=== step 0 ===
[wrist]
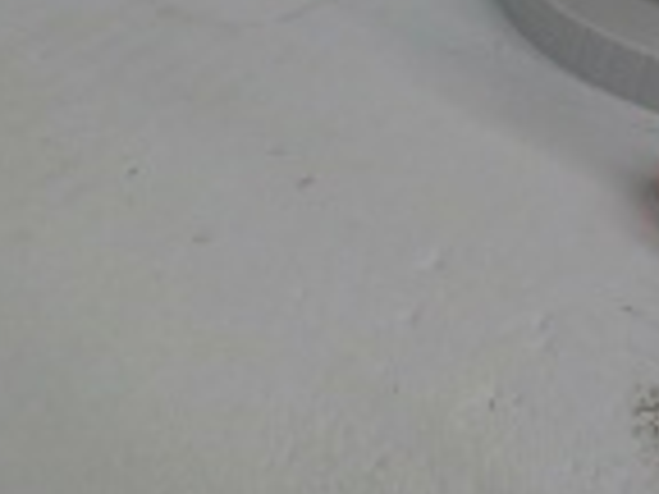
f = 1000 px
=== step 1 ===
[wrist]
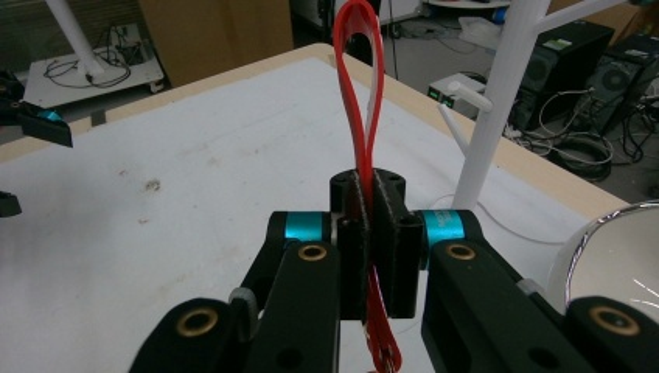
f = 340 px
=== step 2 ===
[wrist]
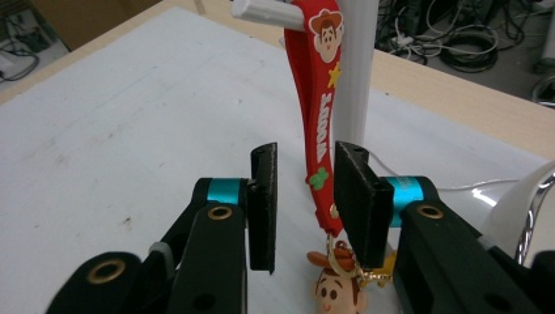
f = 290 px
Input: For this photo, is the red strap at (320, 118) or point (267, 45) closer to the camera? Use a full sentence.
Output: In the depth comparison of the red strap at (320, 118) and point (267, 45), the closer one is the red strap at (320, 118).
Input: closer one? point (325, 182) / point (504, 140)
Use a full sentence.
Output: Measured from the camera, the closer of point (325, 182) and point (504, 140) is point (325, 182).
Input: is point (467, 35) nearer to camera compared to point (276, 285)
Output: No
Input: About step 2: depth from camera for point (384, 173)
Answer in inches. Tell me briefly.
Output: The distance between the lens and point (384, 173) is 8.7 in.
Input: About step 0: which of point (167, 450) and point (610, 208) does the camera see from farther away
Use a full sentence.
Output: Between point (167, 450) and point (610, 208), the object deeper in the scene is point (610, 208).
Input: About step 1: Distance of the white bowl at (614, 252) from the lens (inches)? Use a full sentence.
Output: From where the picture was taken, the white bowl at (614, 252) is about 8.9 in away.
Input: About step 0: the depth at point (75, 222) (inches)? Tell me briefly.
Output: The camera is separated from point (75, 222) by 9.4 in.
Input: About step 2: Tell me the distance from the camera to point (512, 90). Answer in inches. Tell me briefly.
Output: Along the camera's viewing axis, point (512, 90) is 41.4 in out.
